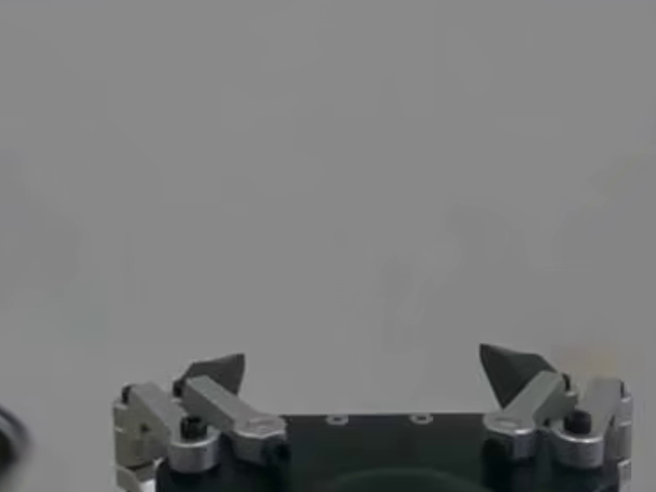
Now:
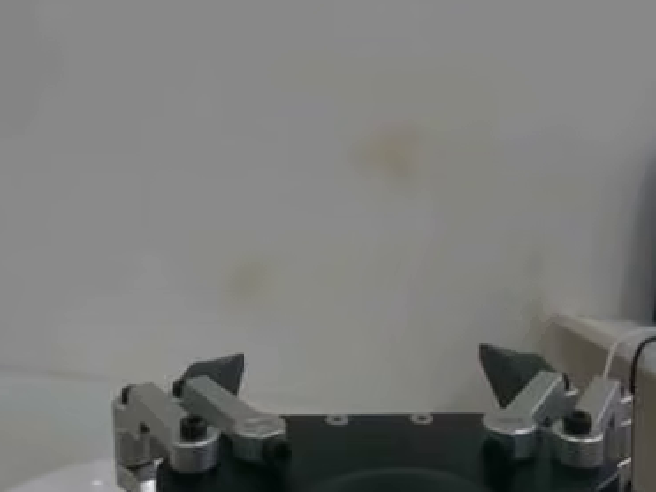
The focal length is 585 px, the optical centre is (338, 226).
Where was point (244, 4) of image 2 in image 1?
[391, 182]
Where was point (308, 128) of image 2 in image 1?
[461, 321]
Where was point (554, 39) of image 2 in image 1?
out of view
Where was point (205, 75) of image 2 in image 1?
[346, 259]
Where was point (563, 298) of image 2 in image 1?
out of view
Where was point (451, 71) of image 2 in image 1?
[640, 256]
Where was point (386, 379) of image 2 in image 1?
out of view
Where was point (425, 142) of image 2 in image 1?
[607, 343]
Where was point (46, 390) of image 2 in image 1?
out of view
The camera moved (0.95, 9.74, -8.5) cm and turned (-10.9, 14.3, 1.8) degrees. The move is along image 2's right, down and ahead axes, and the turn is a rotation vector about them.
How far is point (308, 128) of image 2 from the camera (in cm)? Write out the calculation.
Same point in image 1: (461, 321)
Lens distortion: small
Corrected for the turn = (461, 321) rotated by (10.9, -14.3, -1.8) degrees = (313, 206)
Parallax in y = 206 - 128 = 78 px
Pixels from centre = 206 - 226 = -20 px
Depth = (focal length * move down - pixels from centre * move ahead) / parallax = (585 * 9.74 - (-20) * (-8.5)) / 78 = (5697.9 - 170) / 78 = 5527.9 / 78 = 70.9 cm
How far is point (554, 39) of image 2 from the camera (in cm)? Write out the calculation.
Same point in image 1: out of view, so can't triangulate
Estimated depth ~ 73.3 cm
